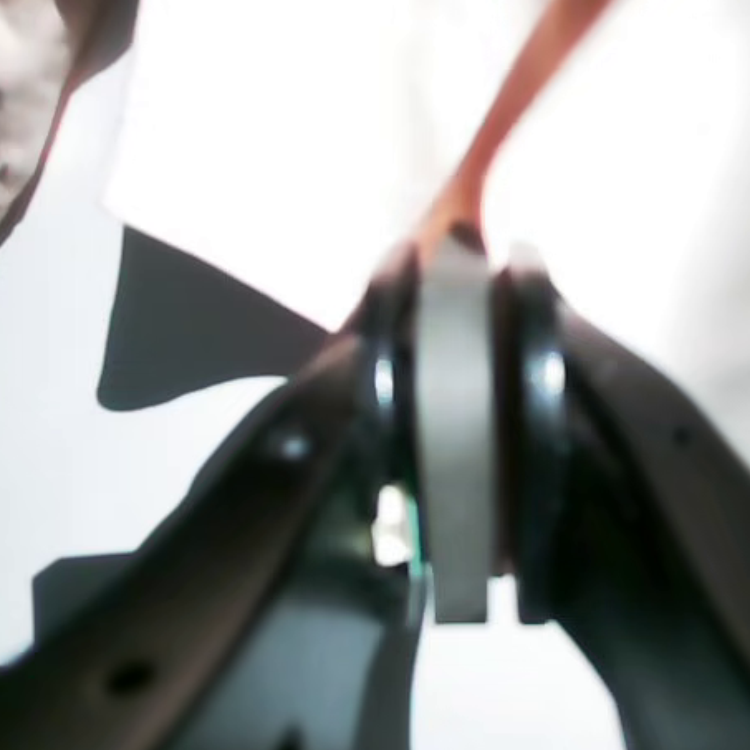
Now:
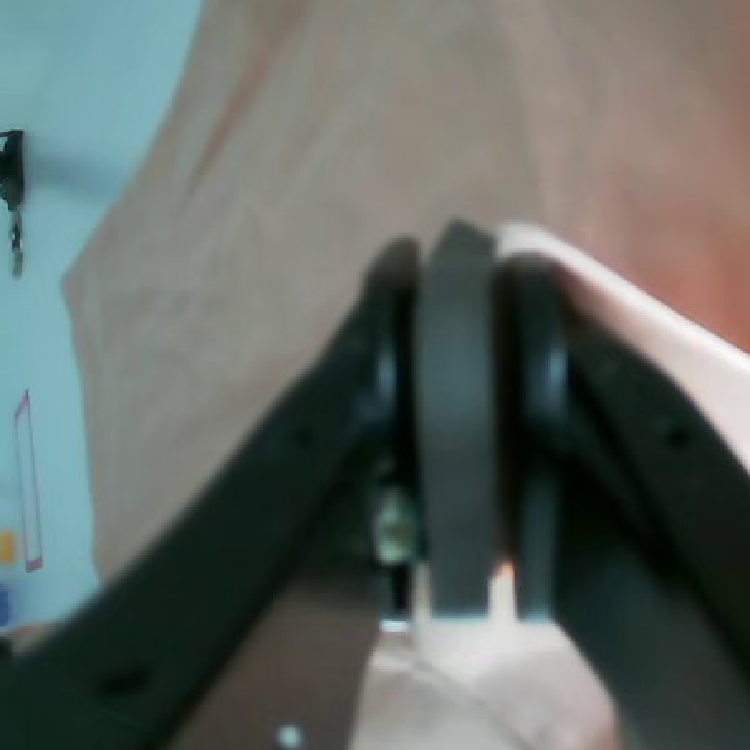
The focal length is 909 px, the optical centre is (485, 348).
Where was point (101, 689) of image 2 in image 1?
on the gripper
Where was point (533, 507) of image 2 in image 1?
on the gripper
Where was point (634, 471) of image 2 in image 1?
on the gripper
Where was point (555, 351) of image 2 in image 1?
on the gripper
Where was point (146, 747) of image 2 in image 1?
on the gripper
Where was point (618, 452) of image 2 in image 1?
on the gripper
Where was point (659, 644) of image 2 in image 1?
on the gripper
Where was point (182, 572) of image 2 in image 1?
on the gripper
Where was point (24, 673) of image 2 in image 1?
on the gripper
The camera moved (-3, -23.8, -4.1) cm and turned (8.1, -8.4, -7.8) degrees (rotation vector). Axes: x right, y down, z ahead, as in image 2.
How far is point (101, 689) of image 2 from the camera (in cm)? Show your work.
In image 1: it moves with the camera, so can't triangulate
Depth by eye ≈ 5.7 cm
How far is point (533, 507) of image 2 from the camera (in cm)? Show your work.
In image 1: it moves with the camera, so can't triangulate
Depth by eye ≈ 9.6 cm
